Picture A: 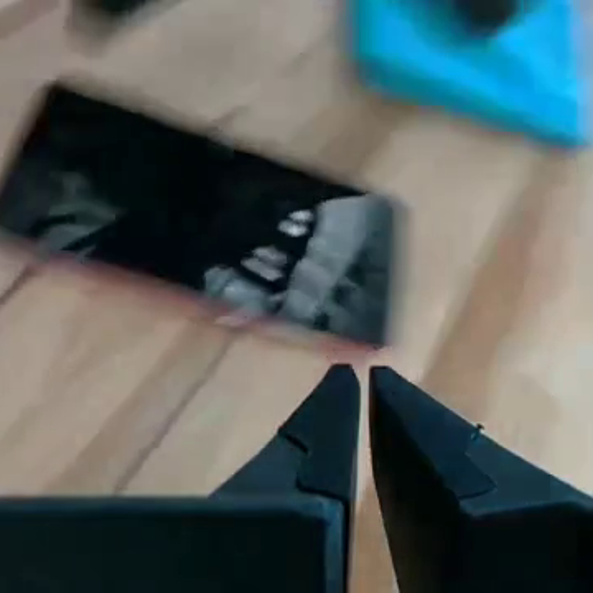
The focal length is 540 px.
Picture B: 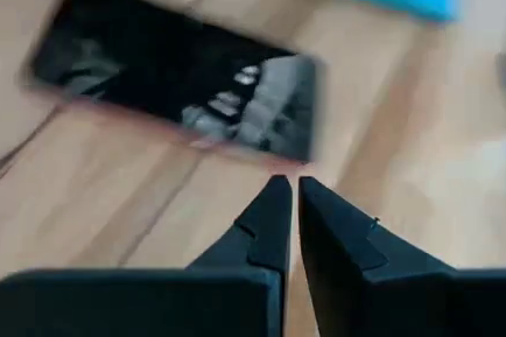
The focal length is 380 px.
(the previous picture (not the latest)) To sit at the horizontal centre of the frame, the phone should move right.
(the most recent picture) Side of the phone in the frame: left.
